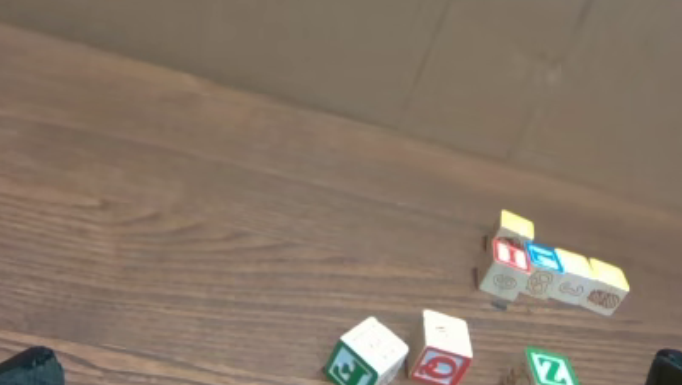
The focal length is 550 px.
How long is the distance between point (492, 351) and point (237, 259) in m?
0.183

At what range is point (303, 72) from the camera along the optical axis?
23.74 inches

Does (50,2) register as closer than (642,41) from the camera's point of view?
Yes

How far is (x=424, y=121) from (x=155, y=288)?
1.311 ft

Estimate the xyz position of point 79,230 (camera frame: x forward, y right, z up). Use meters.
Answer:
(0.345, -0.163, -0.024)

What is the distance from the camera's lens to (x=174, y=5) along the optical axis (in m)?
0.562

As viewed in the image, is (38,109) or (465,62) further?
(465,62)

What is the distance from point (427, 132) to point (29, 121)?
1.339 ft

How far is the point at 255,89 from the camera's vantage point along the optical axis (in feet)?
2.011

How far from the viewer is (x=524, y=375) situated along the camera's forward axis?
332 mm

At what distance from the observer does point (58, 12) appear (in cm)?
56.2

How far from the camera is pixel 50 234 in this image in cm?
33.6

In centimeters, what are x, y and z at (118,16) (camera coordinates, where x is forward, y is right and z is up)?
(56.6, -22.9, 18.1)

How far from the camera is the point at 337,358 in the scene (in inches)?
11.94

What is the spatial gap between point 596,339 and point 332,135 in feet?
1.018

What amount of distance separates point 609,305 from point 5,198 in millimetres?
455

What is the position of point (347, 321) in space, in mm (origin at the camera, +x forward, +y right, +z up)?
(355, 4, -82)

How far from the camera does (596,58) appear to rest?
608 mm

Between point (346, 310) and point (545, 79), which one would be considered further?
point (545, 79)

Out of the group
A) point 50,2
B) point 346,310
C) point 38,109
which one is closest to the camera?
point 346,310

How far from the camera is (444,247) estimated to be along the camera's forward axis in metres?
0.465

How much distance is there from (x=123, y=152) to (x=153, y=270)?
0.439ft

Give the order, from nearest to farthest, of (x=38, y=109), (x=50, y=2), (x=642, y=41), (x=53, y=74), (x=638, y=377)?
(x=638, y=377) → (x=38, y=109) → (x=53, y=74) → (x=50, y=2) → (x=642, y=41)
